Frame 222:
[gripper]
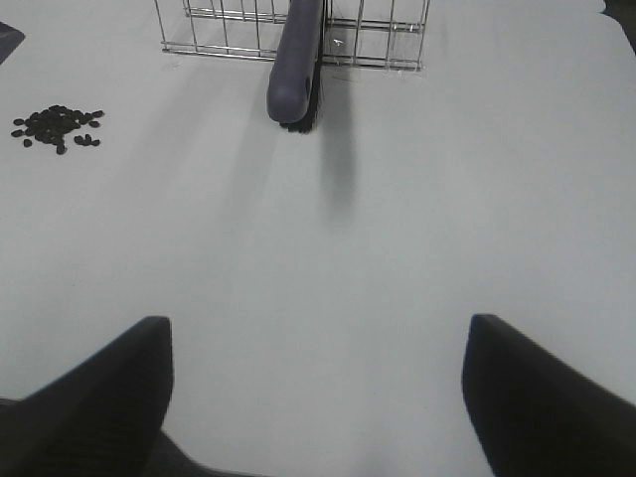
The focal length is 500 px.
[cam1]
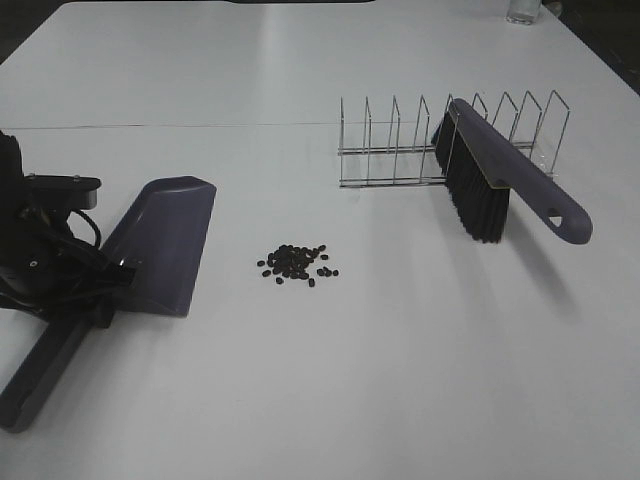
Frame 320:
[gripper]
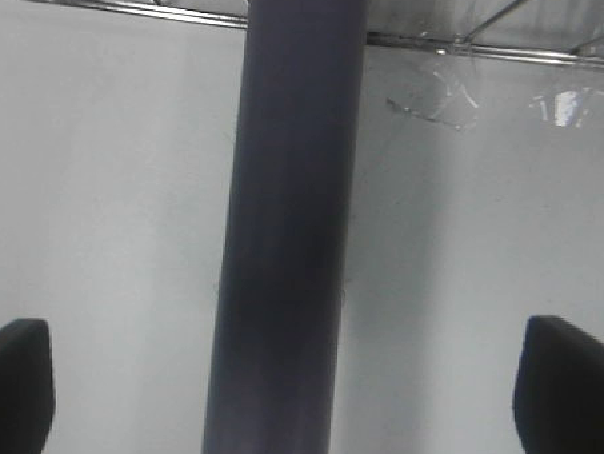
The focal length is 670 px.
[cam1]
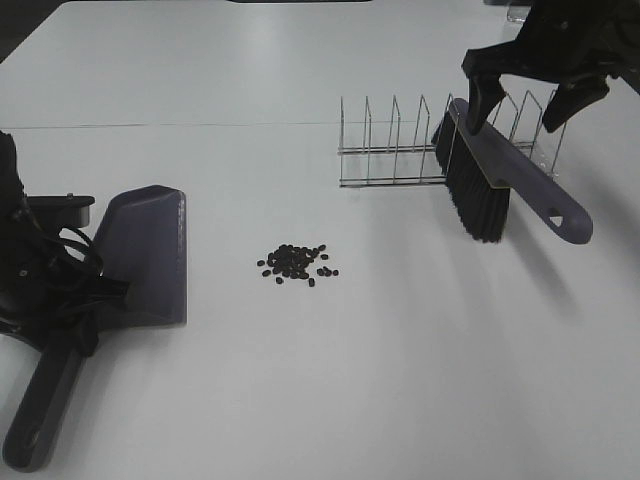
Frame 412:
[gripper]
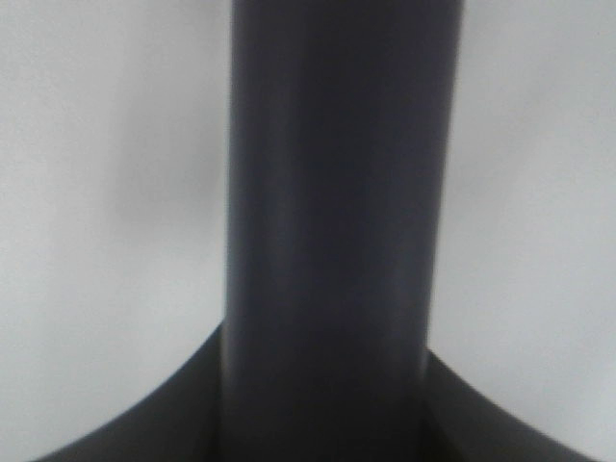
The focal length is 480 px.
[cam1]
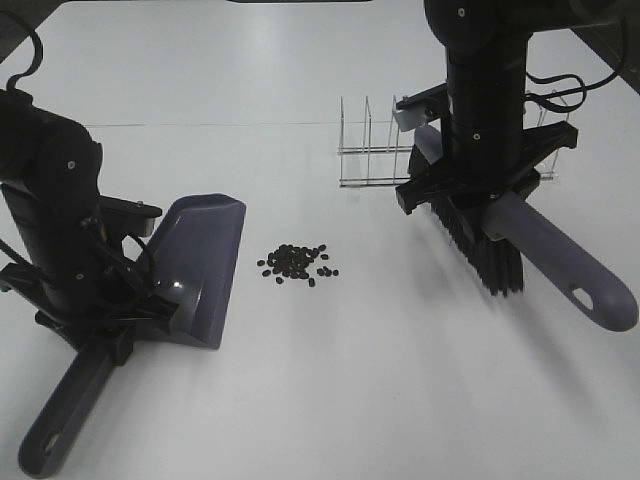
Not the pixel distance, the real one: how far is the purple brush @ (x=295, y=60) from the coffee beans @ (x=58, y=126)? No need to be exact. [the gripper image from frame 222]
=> 28 centimeters
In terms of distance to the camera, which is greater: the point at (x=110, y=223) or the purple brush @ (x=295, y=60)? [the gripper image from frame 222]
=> The point at (x=110, y=223) lies farther out.
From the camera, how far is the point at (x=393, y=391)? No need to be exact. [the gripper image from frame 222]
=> Depth: 34 centimeters.
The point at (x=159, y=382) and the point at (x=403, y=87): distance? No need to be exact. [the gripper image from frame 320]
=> Roughly 15 centimeters.
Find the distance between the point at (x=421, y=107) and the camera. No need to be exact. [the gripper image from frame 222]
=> 52 centimeters.
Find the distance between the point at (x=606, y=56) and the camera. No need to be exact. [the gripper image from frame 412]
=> Around 22 centimeters.
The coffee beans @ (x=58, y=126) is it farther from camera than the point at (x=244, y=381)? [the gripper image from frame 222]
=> Yes.
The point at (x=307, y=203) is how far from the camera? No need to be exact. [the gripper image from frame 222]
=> Its depth is about 44 centimeters.
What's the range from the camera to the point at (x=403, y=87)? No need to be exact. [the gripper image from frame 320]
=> It's roughly 25 centimeters from the lens.
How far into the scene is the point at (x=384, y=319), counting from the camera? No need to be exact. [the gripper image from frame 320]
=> Looks like 27 centimeters.
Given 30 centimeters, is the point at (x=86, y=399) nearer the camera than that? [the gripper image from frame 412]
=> Yes.
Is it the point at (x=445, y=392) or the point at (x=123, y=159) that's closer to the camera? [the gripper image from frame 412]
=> Looks like the point at (x=445, y=392).
